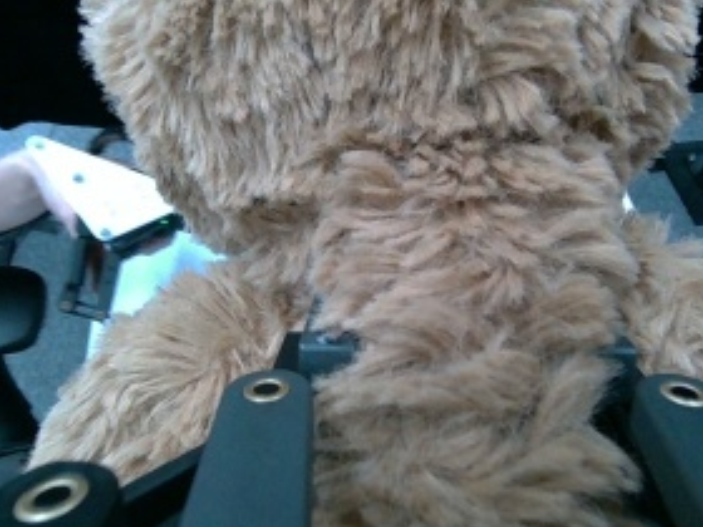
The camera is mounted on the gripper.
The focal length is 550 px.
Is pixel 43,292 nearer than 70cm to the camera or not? yes
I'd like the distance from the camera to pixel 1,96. about 127.8cm
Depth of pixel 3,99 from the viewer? about 128.2cm
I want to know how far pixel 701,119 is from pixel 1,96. about 184.9cm
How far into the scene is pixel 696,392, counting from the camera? about 6.6cm
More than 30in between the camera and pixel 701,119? yes
